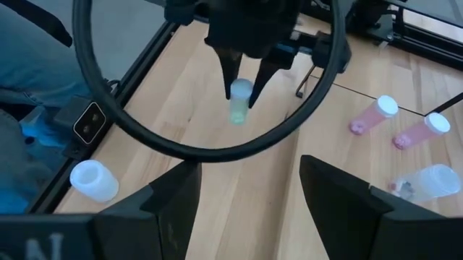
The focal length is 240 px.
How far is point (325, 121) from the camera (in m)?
0.335
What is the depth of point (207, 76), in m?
0.396
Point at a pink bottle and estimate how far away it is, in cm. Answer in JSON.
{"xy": [432, 126], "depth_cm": 28.2}
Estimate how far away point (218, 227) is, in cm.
28.5
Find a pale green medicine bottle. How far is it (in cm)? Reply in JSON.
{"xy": [241, 85], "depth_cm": 26.4}
